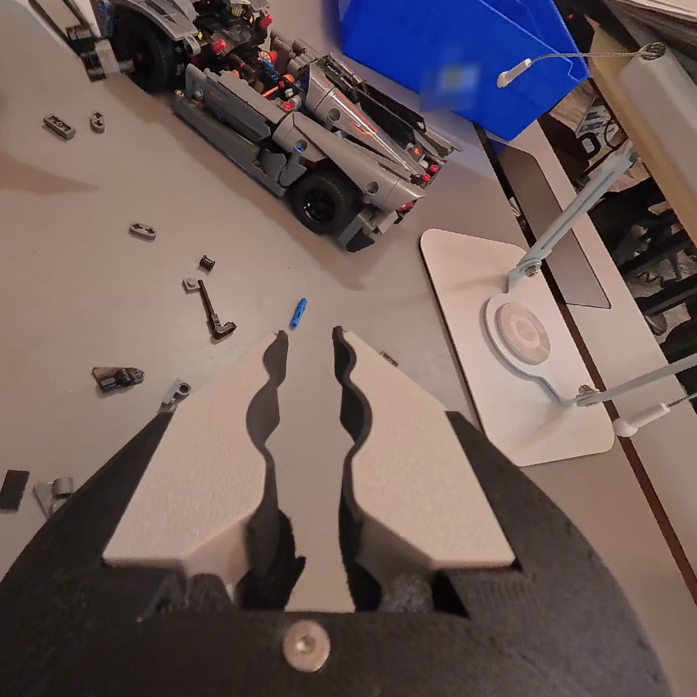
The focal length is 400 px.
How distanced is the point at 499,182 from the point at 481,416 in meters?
0.34

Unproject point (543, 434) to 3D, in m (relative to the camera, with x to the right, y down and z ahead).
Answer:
(0.159, 0.073, 0.340)

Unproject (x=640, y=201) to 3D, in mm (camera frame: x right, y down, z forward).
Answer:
(1164, -580, 1764)

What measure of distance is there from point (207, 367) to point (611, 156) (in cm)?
31.0

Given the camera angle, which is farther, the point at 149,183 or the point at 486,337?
the point at 486,337

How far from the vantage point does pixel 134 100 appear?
28.7cm

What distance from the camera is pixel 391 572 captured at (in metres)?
0.07

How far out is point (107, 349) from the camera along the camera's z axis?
0.654 feet

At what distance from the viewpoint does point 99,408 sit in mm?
185

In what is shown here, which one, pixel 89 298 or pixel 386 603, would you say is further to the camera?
pixel 89 298

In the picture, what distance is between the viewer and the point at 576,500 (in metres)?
0.33

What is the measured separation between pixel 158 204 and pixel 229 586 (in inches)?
10.00

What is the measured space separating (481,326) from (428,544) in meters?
0.32

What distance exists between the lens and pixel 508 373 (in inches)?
13.93

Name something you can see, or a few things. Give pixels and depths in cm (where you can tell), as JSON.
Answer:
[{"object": "blue bin", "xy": [451, 27]}, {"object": "grey table", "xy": [43, 308], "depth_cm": 19.2}, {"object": "grey lego car", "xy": [273, 104], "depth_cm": 27.8}, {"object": "blue pin", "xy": [298, 312], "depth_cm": 26.8}]

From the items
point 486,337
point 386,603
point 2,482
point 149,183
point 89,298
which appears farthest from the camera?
point 486,337

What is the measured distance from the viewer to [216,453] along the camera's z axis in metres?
0.08

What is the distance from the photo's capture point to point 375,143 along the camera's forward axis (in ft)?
0.95
